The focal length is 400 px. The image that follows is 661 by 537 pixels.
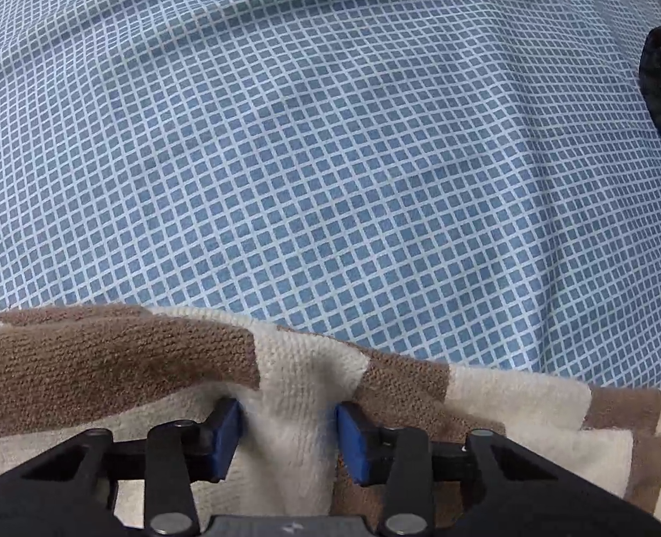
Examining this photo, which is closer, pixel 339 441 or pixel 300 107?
pixel 339 441

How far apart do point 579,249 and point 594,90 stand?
11.7 centimetres

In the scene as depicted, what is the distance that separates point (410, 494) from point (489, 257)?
128mm

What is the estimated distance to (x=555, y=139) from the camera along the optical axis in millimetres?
187

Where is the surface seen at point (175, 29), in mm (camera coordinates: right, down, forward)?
(-79, -130, 176)

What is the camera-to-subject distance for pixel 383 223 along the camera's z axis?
0.168 meters

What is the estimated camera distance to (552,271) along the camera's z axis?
17.2cm

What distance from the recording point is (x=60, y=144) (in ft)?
0.525

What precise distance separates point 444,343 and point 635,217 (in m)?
0.151

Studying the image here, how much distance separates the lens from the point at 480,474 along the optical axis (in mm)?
72

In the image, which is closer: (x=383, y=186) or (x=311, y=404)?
(x=311, y=404)

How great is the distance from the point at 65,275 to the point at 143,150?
6.7cm

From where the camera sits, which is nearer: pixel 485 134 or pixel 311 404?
pixel 311 404

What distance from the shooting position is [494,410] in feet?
0.451

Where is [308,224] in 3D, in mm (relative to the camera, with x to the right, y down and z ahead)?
(-9, -18, 165)

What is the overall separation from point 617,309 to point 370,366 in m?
0.150

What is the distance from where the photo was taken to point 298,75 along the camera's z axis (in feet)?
0.581

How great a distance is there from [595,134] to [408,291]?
16.0 centimetres

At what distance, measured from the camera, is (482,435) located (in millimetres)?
91

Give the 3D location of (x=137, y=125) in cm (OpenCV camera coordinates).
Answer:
(-8.9, -6.9, 16.5)

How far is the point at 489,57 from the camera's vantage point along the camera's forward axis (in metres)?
0.191
